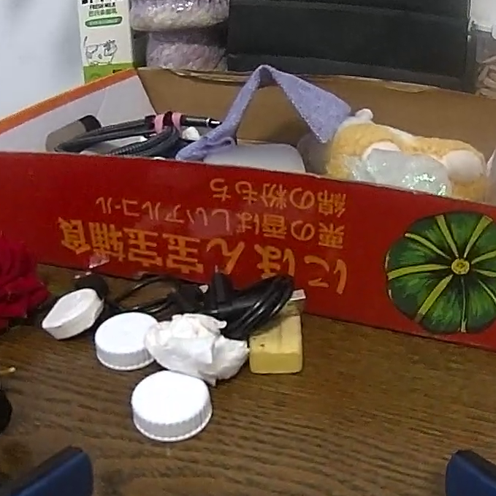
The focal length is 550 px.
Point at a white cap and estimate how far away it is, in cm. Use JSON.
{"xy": [170, 405], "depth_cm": 19.4}
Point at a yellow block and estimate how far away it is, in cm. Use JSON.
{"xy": [277, 352], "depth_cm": 21.6}
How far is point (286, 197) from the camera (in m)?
0.220
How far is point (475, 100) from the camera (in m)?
0.367
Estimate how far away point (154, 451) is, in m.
0.189
